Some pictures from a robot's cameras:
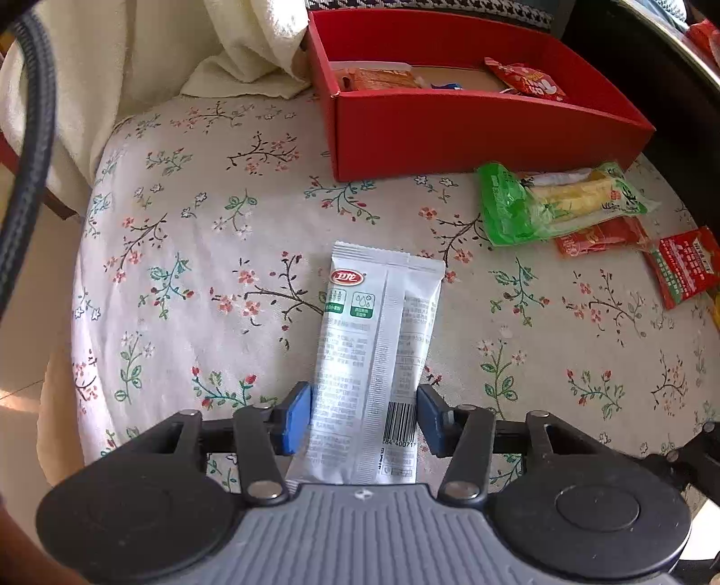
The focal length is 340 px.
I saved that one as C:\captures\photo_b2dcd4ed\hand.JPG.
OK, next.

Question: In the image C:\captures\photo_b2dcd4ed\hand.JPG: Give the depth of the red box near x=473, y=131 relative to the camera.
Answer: about 17.7 cm

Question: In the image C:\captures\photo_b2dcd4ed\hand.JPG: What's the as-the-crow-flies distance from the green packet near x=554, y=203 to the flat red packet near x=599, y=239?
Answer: about 5.0 cm

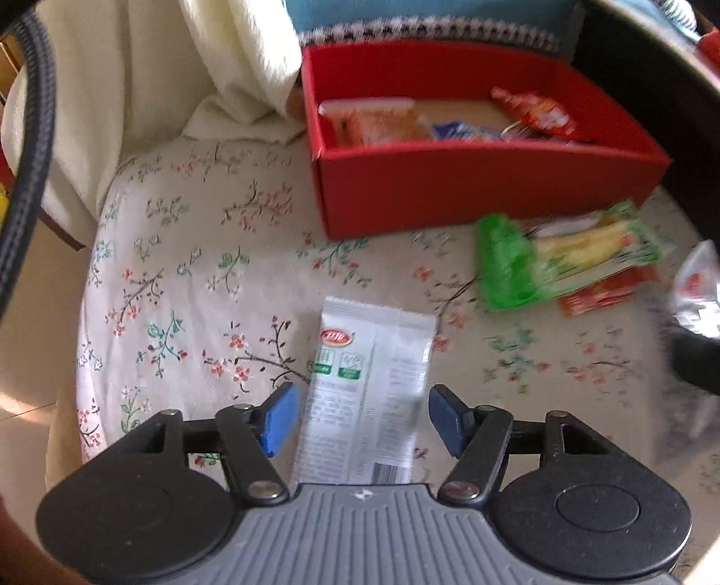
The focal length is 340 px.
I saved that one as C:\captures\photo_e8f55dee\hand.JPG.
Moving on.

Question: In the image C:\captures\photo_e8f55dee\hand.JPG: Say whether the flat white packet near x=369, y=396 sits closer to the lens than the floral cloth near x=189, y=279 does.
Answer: yes

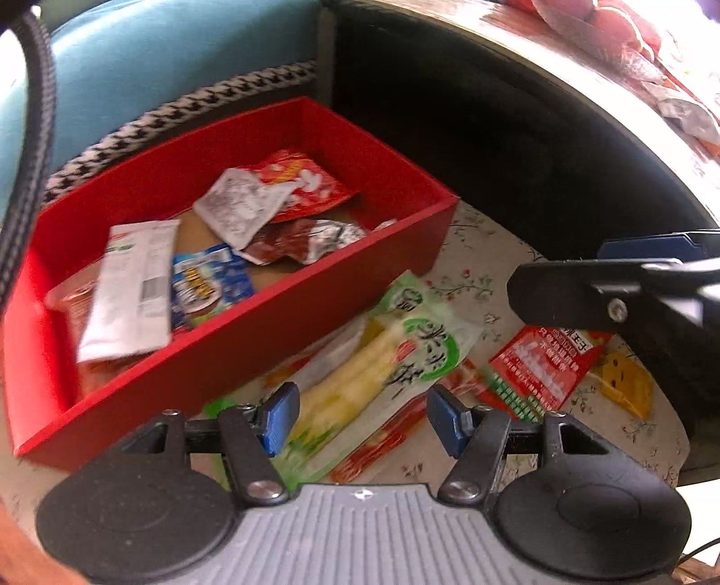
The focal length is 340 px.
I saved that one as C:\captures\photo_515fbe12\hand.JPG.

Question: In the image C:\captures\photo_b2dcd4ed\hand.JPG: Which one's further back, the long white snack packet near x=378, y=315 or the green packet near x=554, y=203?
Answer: the green packet

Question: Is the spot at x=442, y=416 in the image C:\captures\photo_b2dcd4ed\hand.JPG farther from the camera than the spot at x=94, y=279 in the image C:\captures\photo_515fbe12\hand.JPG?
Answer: no

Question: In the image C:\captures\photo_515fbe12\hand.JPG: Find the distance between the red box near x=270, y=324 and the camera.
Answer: about 15.2 cm

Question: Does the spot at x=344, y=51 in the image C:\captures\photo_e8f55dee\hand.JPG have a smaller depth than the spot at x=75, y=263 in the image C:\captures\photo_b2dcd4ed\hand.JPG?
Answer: no

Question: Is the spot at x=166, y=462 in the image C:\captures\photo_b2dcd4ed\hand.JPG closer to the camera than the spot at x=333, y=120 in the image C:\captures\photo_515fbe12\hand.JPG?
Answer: yes

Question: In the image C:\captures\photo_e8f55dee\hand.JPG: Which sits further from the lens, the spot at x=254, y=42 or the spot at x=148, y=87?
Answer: the spot at x=148, y=87

